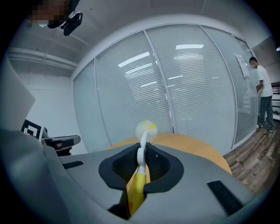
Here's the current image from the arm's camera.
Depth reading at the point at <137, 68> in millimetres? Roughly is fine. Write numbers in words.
Eight hundred fifteen millimetres.
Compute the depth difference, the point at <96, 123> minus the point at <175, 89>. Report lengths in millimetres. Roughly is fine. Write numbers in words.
Three hundred seventy millimetres.
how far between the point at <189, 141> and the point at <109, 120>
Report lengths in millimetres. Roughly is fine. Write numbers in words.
One thousand eighty-three millimetres.
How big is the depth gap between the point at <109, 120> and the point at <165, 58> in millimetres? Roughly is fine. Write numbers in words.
Two hundred ninety-seven millimetres.
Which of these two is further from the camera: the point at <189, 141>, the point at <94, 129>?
The point at <94, 129>.
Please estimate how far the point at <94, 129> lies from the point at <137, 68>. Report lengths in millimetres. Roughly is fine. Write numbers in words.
One thousand three hundred twenty-eight millimetres.
